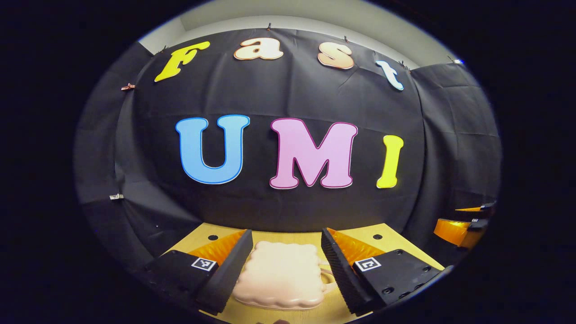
| pixel column 302, row 180 depth | 553 millimeters |
| depth to pixel column 249, row 81 | 479 millimeters |
| pixel column 230, row 174 distance from viewpoint | 523 millimeters |
| camera range to pixel column 267, row 84 | 490 millimeters |
| est. distance pixel column 346, row 84 to pixel column 249, row 81 | 430 millimeters |
